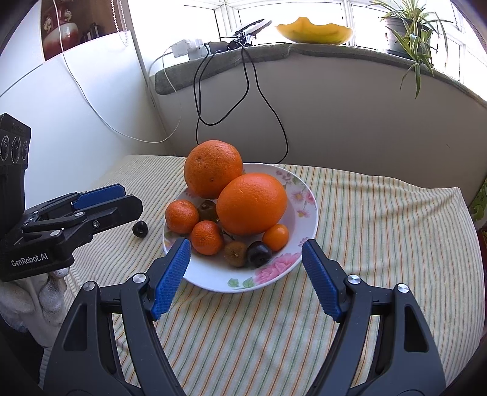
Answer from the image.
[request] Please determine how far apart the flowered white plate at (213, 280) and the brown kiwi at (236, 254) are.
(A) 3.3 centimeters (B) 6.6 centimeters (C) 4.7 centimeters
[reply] A
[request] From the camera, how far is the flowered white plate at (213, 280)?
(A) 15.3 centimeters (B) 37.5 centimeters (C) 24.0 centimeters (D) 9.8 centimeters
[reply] A
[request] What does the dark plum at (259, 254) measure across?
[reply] 2.3 centimeters
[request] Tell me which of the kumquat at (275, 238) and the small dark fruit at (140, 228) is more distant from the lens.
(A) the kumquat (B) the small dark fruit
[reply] B
